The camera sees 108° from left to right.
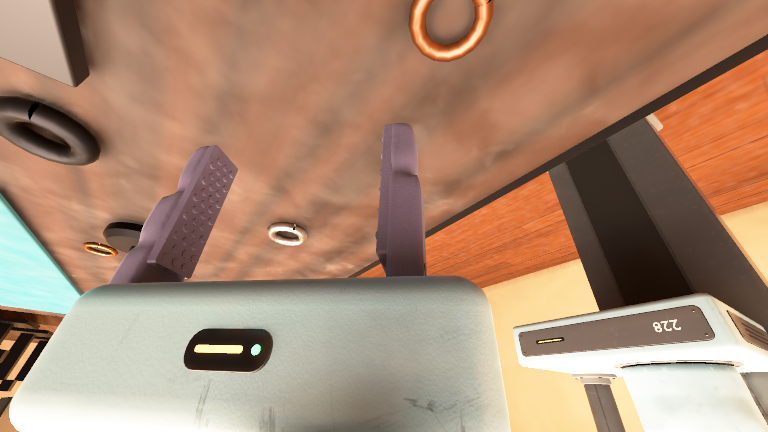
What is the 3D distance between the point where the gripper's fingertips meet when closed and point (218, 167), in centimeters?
7.3

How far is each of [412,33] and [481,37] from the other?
3.2 centimetres

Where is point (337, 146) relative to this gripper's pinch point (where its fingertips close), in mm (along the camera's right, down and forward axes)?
(-34, -19, 86)

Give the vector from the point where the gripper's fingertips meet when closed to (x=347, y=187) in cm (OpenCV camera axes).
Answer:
(-3.2, 0.7, 12.5)

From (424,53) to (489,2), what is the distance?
0.033 metres

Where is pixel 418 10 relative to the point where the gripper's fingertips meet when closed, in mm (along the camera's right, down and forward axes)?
(14, -58, 7)

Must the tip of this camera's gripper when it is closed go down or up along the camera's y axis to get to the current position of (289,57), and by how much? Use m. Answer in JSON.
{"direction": "up", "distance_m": 0.053}

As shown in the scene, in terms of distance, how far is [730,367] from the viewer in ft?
1.389

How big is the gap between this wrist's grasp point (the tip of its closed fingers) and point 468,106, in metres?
0.082

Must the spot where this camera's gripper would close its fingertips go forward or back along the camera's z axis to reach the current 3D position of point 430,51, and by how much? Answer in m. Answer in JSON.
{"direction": "forward", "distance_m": 0.021}

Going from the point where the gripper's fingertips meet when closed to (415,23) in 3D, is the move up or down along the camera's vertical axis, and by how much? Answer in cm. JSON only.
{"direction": "up", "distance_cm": 5.6}

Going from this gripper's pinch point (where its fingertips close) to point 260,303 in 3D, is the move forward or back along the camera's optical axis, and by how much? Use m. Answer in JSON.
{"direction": "back", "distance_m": 0.054}

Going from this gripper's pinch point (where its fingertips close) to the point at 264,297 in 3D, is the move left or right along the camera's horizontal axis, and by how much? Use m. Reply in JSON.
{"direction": "left", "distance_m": 0.027}

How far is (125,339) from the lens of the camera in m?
0.062

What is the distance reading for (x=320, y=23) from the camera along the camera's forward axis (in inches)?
5.31

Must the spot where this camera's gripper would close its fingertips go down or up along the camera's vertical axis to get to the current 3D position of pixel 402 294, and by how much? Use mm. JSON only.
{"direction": "down", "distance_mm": 47}

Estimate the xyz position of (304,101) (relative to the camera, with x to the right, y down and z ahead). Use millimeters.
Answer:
(-48, -70, 171)

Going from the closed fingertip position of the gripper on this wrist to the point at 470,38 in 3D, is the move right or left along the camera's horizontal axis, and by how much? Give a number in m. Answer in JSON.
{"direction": "right", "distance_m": 0.040}

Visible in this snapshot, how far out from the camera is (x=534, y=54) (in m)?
0.143
